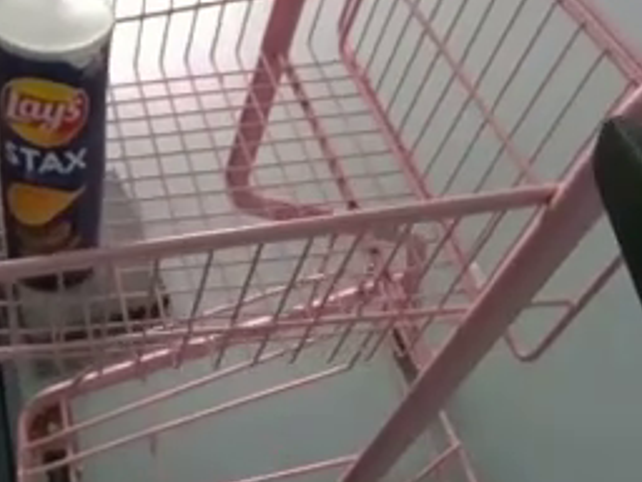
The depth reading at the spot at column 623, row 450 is 121 centimetres.
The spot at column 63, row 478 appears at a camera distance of 104 centimetres.
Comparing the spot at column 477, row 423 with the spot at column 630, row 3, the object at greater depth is the spot at column 630, row 3.
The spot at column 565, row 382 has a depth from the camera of 125 centimetres.
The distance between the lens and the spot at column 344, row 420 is 116 centimetres.
